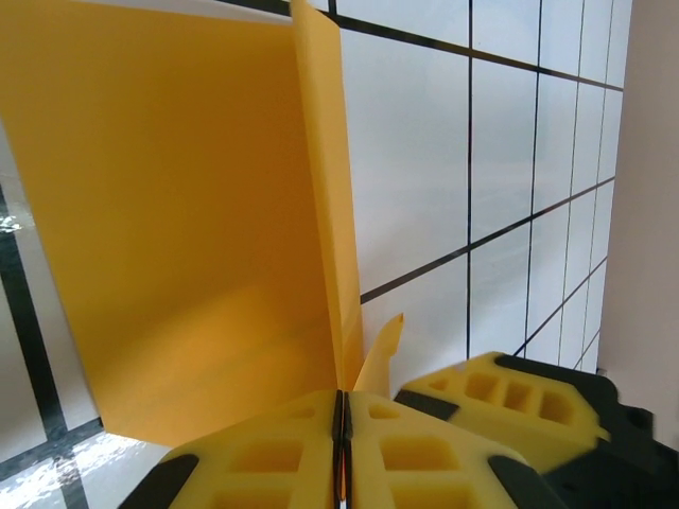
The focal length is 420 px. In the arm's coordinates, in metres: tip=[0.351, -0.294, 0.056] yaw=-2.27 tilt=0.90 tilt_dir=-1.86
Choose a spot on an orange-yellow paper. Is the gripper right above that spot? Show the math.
Orange-yellow paper: at (183, 159)
Spot straight below the gripper: (228, 359)
Offset right in the picture ≈ -0.012 m
Offset up in the picture ≈ 0.056 m
Picture right, in the arm's axes = (cos(yaw), sin(yaw)) = (cos(-2.27), sin(-2.27)) = (-0.644, -0.765)
Picture up, in the arm's axes = (-sin(yaw), cos(yaw)) = (0.765, -0.644)
Move = offset right × picture right + offset up × picture up = -0.012 × (-0.644, -0.765) + 0.056 × (0.765, -0.644) = (0.051, -0.027) m
Goal = tip + move = (0.351, -0.294) + (0.051, -0.027) = (0.402, -0.321) m
Length of the move = √(0.051² + (-0.027)²) = 0.058 m
Lined up (within 0.02 m)? 0.058 ≥ 0.02, so no
